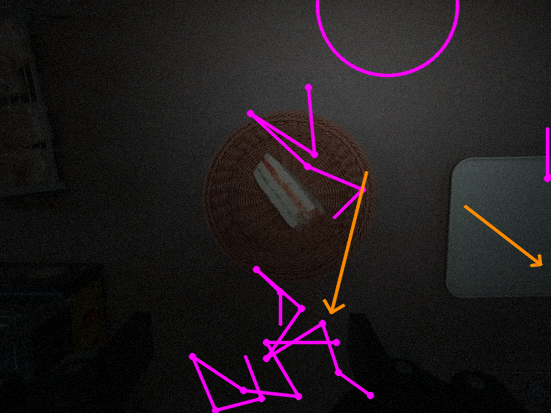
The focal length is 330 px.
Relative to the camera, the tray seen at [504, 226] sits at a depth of 61.9 cm.
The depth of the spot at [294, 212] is 50.5 cm.
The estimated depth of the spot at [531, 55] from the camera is 57.4 cm.
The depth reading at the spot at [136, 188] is 62.6 cm.
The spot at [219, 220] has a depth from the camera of 59.2 cm.
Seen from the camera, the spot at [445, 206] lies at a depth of 61.8 cm.
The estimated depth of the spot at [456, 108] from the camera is 59.1 cm.
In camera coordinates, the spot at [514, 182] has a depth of 60.6 cm.
